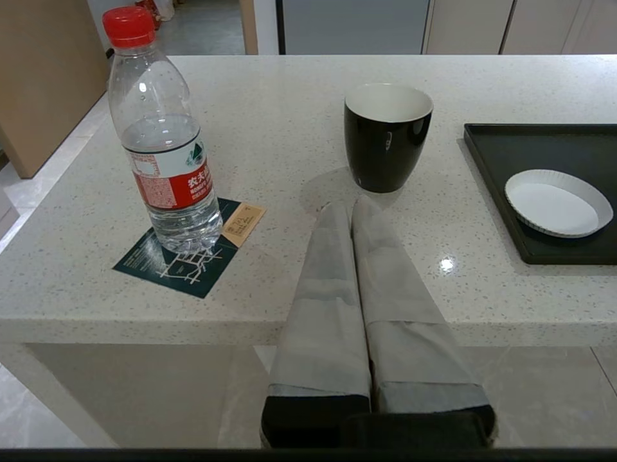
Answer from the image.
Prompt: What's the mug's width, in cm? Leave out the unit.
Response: 8.1

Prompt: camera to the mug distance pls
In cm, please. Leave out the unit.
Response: 47.9

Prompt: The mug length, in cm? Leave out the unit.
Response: 12.2

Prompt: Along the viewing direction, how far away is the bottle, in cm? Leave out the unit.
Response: 30.3

